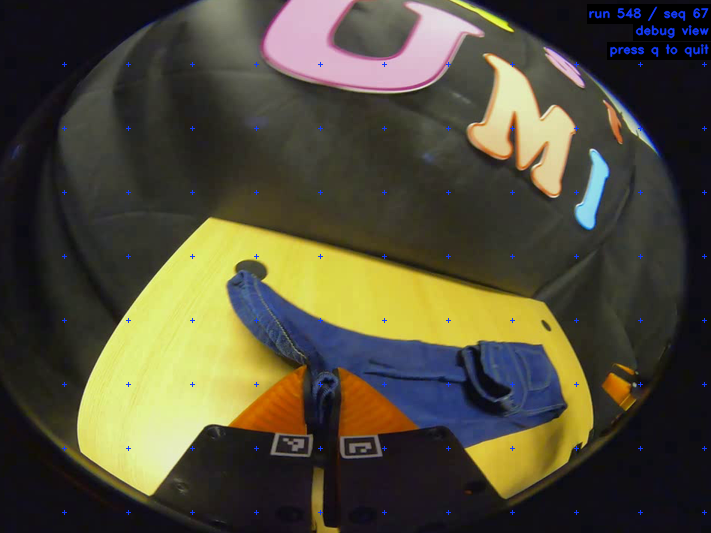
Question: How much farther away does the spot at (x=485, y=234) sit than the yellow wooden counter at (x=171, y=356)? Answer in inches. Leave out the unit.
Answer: 11.2

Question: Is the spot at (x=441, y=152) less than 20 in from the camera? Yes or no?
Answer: yes

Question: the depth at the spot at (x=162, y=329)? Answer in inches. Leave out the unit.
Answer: 8.5

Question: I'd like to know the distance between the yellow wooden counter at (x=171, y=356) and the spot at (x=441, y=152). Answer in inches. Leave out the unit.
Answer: 19.9

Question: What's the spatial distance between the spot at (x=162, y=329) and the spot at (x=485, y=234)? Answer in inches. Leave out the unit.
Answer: 24.1

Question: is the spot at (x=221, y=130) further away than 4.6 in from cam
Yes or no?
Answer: yes

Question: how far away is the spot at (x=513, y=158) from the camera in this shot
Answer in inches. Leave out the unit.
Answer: 13.7

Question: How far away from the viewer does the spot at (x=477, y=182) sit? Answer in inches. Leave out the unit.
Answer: 15.2

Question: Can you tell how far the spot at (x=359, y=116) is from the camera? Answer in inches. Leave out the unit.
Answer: 11.7

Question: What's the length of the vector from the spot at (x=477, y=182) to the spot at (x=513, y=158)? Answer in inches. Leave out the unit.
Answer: 4.2

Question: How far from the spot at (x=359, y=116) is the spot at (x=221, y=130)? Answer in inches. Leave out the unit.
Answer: 8.7

